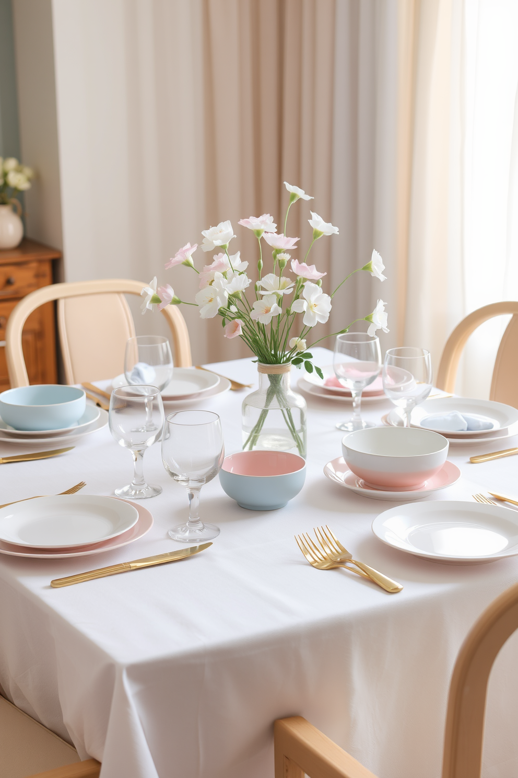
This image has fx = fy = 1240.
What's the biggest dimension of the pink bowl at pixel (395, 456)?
0.15 metres
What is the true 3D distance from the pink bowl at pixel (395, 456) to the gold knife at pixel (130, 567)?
0.44 metres
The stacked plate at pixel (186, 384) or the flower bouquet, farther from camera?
the stacked plate
